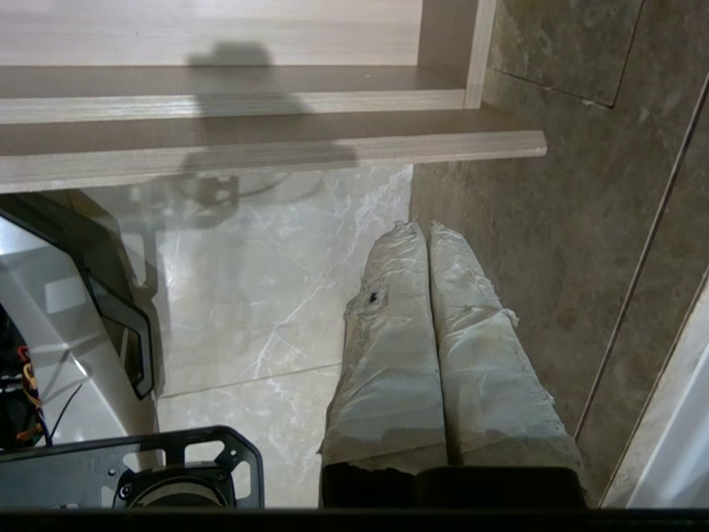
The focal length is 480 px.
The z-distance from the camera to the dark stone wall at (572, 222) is 487 millimeters.
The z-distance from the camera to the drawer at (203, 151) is 338 millimeters.
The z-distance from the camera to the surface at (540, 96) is 516 millimeters.
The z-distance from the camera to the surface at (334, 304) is 1008 millimeters.
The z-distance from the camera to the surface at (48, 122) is 371 millimeters.
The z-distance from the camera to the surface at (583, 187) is 466 millimeters.
